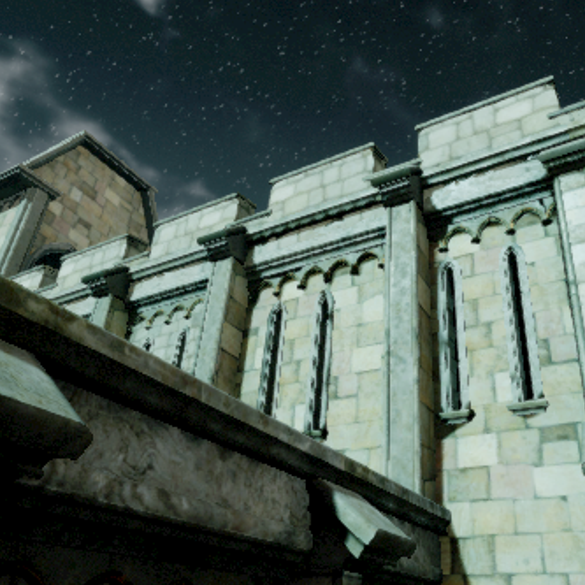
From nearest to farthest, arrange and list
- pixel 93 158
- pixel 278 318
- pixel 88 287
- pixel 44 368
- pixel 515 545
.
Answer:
pixel 44 368
pixel 515 545
pixel 278 318
pixel 88 287
pixel 93 158

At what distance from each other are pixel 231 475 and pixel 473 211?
6.33m

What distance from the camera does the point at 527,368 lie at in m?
10.2

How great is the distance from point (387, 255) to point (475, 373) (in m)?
2.26

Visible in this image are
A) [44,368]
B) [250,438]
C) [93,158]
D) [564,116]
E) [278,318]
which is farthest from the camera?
[93,158]

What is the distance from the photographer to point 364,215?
32.0 feet

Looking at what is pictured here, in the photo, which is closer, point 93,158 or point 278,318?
point 278,318

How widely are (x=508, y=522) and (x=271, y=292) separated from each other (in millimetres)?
5826

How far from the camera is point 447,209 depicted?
8.78m

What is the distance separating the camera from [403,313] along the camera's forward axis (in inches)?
310

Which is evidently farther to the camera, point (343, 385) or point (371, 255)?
point (371, 255)

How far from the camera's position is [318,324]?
9470 mm

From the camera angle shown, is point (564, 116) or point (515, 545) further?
point (564, 116)

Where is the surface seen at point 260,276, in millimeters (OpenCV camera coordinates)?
(-534, -282, 10738)

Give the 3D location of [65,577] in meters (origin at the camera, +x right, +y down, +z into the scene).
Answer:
(-1.11, 1.43, 2.93)

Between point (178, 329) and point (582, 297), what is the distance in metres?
7.58

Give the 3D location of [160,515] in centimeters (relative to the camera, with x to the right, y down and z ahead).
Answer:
(-72, 125, 321)

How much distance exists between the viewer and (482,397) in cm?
718

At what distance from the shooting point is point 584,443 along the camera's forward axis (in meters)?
5.81

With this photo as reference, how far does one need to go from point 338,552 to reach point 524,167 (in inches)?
257

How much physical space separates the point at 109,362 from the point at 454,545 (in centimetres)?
514

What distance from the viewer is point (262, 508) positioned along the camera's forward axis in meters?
3.99

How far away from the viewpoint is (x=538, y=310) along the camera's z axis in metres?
7.32
